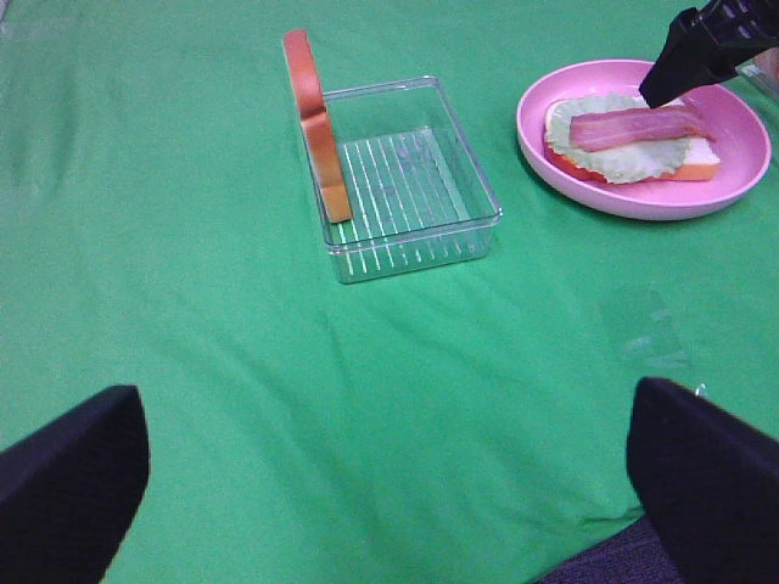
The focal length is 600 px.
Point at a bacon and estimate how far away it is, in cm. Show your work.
Location: (597, 133)
Edges: (571, 134), (703, 120)
Size in the image = √((703 - 571)² + (134 - 120)²) = 133 px
True size ≈ 11.4 cm
Distance from the camera = focal length × true size / size in the image = 600 × 11.4 / 133 = 51.4 cm
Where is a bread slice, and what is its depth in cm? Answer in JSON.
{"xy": [701, 163], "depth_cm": 49.8}
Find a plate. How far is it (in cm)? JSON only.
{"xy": [743, 142], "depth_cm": 53.1}
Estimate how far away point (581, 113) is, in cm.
54.5
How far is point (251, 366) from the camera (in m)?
0.42
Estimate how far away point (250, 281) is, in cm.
46.6
